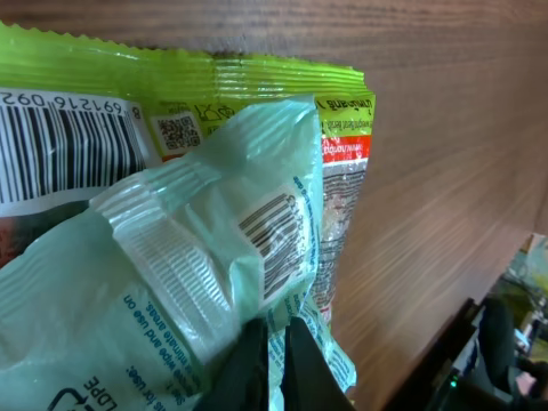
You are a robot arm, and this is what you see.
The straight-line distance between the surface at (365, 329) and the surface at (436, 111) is 0.153 m.
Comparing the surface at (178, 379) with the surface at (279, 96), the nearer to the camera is the surface at (178, 379).
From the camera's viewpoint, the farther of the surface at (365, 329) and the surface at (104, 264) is the surface at (365, 329).
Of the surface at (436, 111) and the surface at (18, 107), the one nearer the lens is the surface at (18, 107).
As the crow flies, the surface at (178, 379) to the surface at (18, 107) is 0.063 m.
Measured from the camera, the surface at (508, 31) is 0.270 m away.
